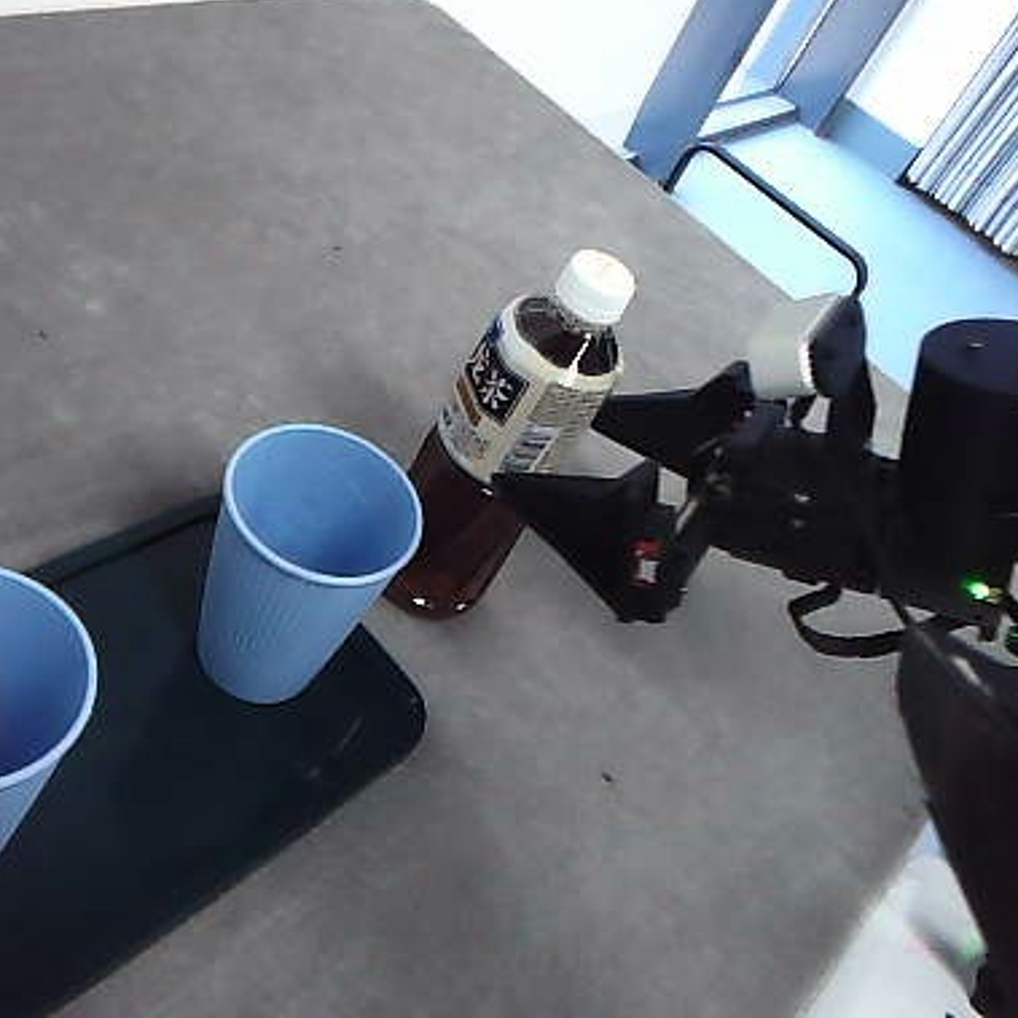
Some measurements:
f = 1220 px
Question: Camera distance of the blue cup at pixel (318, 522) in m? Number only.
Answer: 0.555

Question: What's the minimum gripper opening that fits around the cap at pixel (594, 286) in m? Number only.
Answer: 0.031

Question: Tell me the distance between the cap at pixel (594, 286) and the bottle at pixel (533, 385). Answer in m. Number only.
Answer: 0.052

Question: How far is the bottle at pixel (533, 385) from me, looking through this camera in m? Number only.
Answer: 0.536

